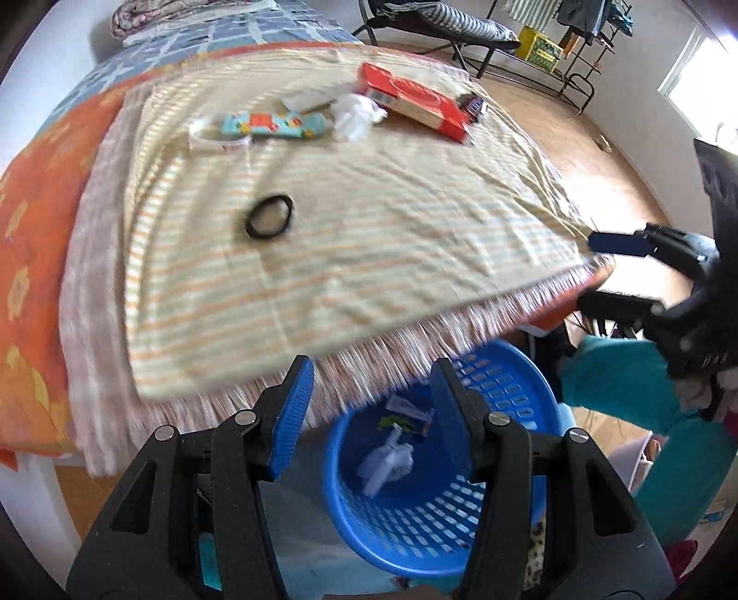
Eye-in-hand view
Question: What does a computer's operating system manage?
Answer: Its hardware and running programs

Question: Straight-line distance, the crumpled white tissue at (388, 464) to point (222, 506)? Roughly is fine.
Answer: approximately 0.40 m

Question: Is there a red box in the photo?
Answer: Yes

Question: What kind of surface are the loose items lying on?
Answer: A bed with striped covers

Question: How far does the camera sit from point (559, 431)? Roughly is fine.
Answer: approximately 0.23 m

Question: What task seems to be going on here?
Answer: Loose items and litter seem to be getting cleared off the bed into a basket.

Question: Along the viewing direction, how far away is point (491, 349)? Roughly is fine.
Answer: approximately 0.27 m

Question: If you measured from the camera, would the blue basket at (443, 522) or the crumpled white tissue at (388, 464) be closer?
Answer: the blue basket

